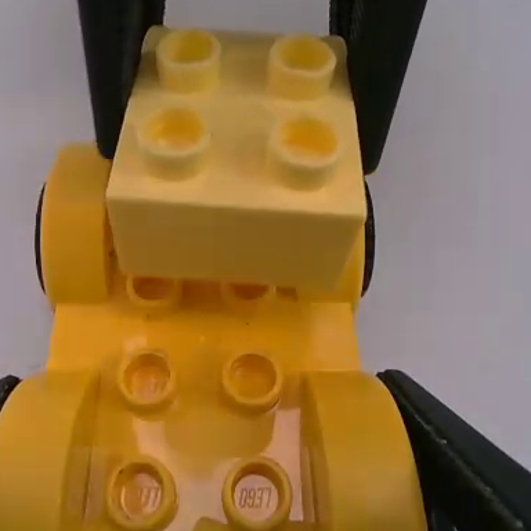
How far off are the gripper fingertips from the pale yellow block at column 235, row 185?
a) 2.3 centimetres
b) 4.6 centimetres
b
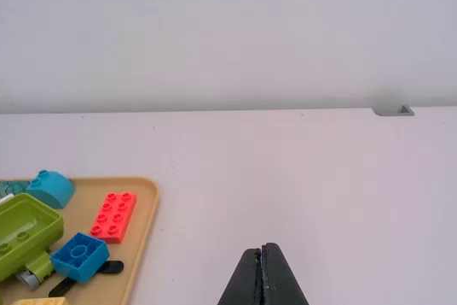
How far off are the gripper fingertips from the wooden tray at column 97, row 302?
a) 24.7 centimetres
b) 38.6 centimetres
a
